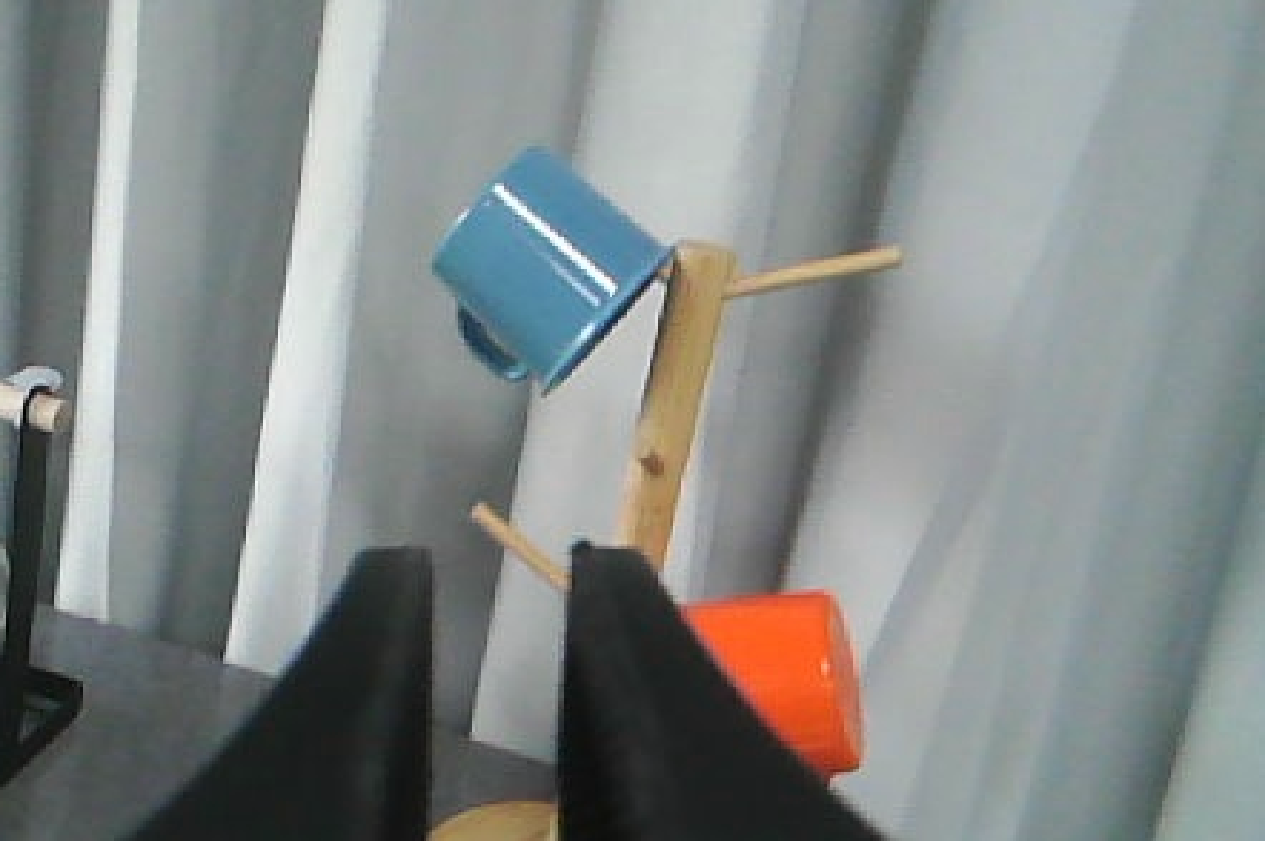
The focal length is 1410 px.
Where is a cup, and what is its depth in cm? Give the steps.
Location: (545, 258)
Edges: (466, 209), (606, 332)
Size in the image = sqrt((606 - 466)^2 + (332 - 209)^2) = 186 px
True size ≈ 7.0 cm
Depth = focal length * true size / size in the image = 1410 * 7.0 / 186 = 53.1 cm
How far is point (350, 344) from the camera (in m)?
0.666
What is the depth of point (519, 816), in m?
0.638
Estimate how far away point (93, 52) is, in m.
0.698
